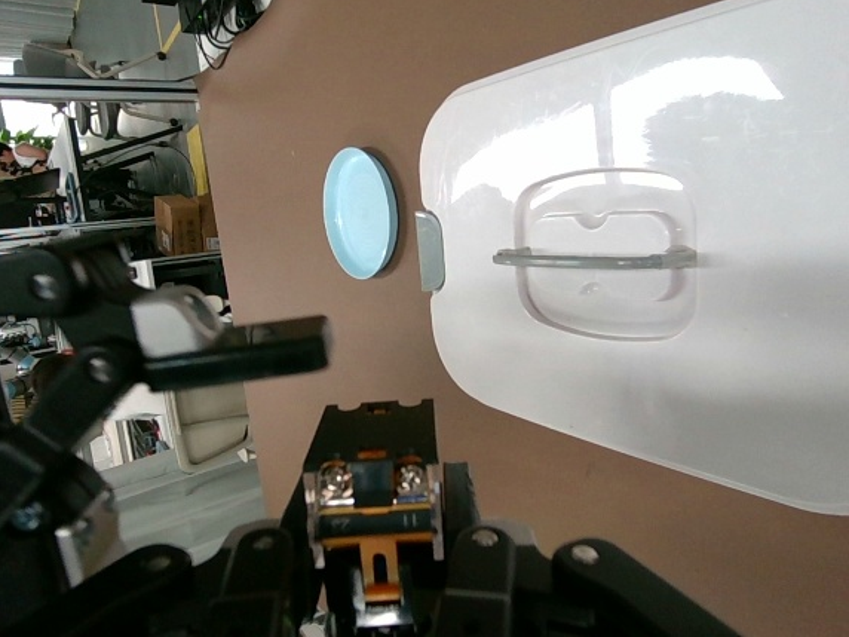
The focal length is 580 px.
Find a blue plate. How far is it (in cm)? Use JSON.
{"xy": [359, 213], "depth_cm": 82.2}
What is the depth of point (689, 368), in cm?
30.2
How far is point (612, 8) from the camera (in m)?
0.471
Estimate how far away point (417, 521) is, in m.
0.120
